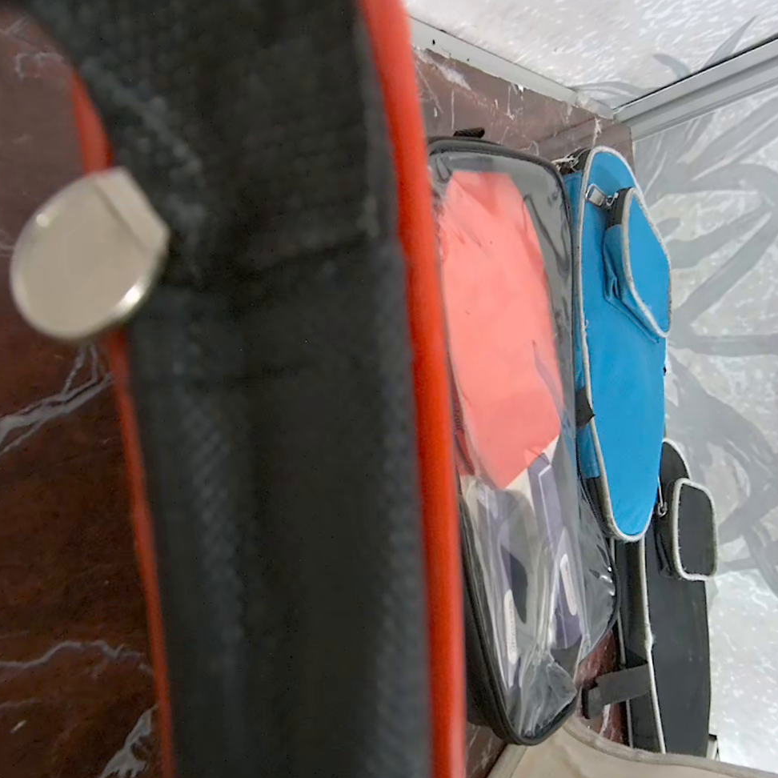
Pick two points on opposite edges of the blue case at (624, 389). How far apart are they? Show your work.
Real span ~ 28.0 cm
Edges: (610, 148), (634, 540)
Span in pixels = sqrt((634 - 610)**2 + (540 - 148)**2) = 393 px
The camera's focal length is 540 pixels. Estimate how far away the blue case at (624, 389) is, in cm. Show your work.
Distance from the camera = focal length * real span / span in pixels = 540 * 28.0 / 393 = 38.5 cm
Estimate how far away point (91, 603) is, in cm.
15.1
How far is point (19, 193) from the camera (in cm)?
14.2
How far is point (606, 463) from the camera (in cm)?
38.3
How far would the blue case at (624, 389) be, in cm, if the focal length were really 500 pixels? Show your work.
Distance from the camera = focal length * real span / span in pixels = 500 * 28.0 / 393 = 35.6 cm
